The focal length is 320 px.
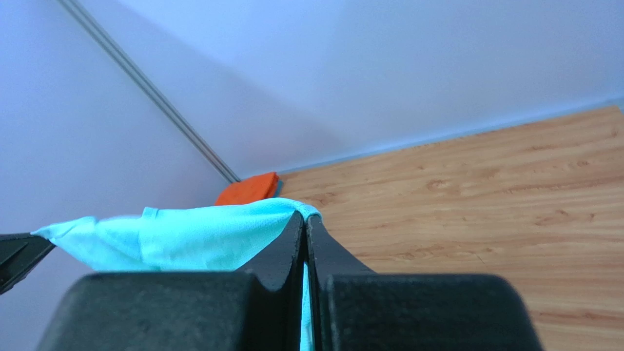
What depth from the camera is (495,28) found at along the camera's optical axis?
633mm

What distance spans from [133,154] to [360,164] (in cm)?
69.9

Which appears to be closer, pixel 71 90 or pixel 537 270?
pixel 537 270

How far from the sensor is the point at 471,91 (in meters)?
0.737

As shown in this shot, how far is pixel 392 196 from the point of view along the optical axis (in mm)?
790

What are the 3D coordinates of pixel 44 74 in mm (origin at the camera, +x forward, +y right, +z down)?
(813, -690, -261)

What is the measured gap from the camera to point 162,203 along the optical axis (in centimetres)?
102.4

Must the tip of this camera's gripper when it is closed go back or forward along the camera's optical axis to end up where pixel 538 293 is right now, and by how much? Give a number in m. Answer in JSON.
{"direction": "forward", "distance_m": 0.343}

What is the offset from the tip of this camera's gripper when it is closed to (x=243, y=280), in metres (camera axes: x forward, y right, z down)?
(-0.116, -0.006, -0.006)

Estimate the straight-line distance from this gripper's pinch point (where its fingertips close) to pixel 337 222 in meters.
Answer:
0.688

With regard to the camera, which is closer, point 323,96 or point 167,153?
point 323,96

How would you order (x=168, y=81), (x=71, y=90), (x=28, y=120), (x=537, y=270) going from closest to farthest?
1. (x=537, y=270)
2. (x=28, y=120)
3. (x=71, y=90)
4. (x=168, y=81)

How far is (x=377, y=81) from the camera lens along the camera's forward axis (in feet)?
2.603

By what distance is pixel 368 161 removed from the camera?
3.049 ft

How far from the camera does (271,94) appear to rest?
3.016 ft

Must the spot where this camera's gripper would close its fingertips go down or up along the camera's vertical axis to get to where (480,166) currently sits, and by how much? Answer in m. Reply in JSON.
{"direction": "up", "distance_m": 0.036}

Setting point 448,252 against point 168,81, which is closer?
point 448,252

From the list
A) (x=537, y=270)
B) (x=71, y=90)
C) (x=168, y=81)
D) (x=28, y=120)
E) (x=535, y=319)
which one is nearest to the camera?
(x=535, y=319)

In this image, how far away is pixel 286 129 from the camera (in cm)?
99.5

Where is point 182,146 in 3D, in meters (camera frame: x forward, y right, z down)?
(1.118, -0.449, -0.099)

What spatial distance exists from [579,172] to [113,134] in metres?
1.158

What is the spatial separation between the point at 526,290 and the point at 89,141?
3.534ft

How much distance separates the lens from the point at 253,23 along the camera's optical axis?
784mm

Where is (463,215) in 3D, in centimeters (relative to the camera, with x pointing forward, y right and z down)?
(65.5, 32.5, 8.5)

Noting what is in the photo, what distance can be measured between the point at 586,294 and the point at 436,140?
47.3 centimetres

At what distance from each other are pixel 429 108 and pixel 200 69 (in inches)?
26.13

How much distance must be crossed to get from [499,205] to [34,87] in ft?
3.711
